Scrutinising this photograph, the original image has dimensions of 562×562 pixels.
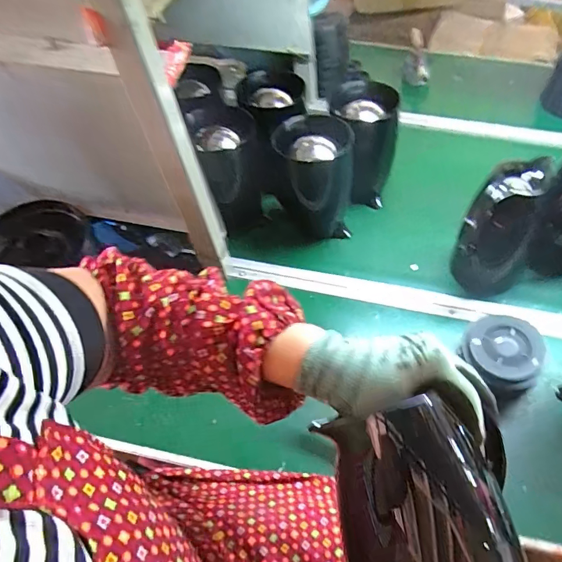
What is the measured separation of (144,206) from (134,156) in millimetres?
110

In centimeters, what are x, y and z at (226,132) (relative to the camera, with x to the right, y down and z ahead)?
(-7.9, -23.6, 77.3)

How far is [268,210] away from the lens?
862 mm

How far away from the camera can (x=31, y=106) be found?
70.6 centimetres

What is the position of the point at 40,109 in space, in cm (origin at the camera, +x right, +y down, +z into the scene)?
(-32.3, -22.7, 69.8)

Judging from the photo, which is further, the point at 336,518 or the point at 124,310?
the point at 336,518

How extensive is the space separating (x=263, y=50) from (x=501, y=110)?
673 millimetres

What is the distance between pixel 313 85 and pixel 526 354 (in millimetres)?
863

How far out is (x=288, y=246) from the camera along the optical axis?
2.906ft

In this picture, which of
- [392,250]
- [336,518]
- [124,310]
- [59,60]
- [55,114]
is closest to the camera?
[124,310]

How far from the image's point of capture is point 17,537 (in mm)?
216

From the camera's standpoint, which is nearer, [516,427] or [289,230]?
[516,427]

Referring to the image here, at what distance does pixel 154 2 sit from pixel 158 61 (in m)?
0.246

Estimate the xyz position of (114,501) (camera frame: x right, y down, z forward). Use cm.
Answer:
(-10.3, 14.1, 26.8)

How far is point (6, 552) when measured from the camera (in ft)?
0.688

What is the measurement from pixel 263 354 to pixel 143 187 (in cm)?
49.9

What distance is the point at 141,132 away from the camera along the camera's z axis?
63.4 cm

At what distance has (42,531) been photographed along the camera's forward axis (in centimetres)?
22.4

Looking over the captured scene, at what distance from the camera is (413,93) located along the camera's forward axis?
1.102 m

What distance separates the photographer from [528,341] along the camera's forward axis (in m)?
0.554

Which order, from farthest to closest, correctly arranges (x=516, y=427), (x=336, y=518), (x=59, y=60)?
(x=59, y=60), (x=516, y=427), (x=336, y=518)

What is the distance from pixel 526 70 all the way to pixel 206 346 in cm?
124.1

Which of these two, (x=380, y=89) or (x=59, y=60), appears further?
(x=380, y=89)
